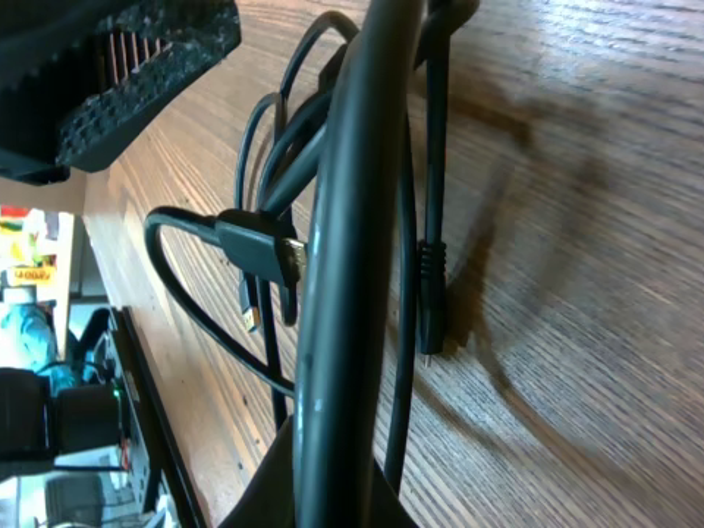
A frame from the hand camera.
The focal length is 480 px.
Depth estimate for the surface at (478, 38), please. 159mm
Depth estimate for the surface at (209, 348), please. 350mm
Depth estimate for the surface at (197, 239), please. 369mm
